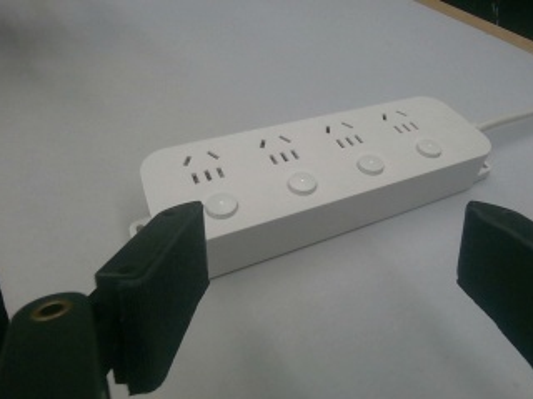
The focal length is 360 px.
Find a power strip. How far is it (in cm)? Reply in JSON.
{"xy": [293, 182], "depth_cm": 18.2}
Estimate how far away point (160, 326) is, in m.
0.069
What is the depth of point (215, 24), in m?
0.377
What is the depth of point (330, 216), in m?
0.186
